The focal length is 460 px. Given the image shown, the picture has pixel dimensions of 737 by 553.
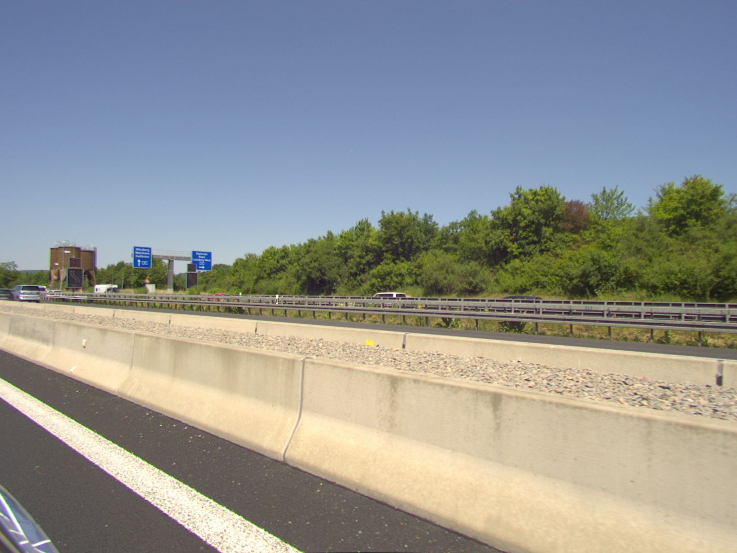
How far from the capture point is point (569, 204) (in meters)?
46.7

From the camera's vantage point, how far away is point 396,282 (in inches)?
2335

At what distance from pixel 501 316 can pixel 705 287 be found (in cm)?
2365

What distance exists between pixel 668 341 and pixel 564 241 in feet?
103

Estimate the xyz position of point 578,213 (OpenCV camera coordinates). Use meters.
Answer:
(20.69, -6.08, 45.29)

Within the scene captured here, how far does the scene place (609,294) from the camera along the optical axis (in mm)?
38568

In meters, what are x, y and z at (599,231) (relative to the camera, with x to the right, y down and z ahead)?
(22.43, -4.29, 44.61)

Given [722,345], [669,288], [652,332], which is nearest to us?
[722,345]

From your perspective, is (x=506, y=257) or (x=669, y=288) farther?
(x=506, y=257)

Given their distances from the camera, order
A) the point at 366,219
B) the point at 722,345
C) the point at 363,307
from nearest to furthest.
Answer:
the point at 722,345
the point at 363,307
the point at 366,219

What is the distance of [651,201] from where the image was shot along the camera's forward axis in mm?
42336

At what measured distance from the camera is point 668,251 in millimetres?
37697

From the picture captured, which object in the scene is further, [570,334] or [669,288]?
[669,288]

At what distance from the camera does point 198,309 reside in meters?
36.0

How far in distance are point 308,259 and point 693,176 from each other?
51040mm

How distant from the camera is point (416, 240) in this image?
60335 mm

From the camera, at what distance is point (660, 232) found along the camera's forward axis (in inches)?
1540

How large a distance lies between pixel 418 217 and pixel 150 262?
152 feet

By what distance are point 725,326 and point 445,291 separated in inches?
1527

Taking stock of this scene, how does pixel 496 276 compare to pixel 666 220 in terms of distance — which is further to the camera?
pixel 496 276

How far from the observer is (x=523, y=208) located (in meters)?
49.5

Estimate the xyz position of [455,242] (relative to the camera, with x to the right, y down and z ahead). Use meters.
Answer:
(11.06, -4.22, 58.15)

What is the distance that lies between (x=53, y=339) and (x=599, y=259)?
4006 centimetres
